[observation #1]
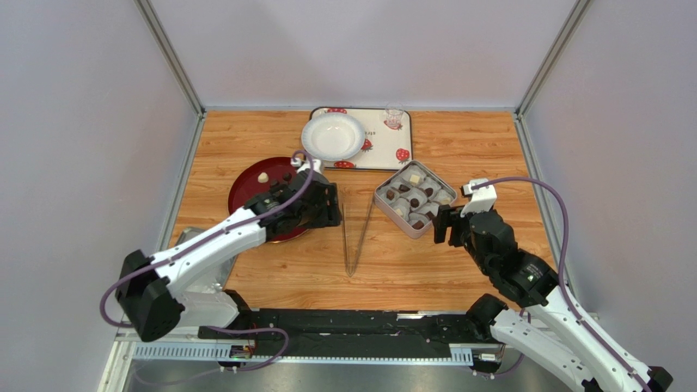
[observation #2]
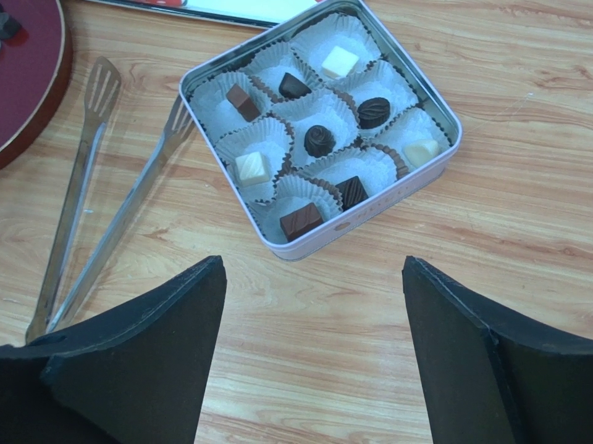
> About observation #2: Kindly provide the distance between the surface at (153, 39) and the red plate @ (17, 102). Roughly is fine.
approx. 15 cm
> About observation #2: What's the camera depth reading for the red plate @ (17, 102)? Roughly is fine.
approx. 42 cm
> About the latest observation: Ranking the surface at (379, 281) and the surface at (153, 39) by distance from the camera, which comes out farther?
the surface at (153, 39)
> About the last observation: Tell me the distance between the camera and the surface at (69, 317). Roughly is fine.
approx. 36 cm
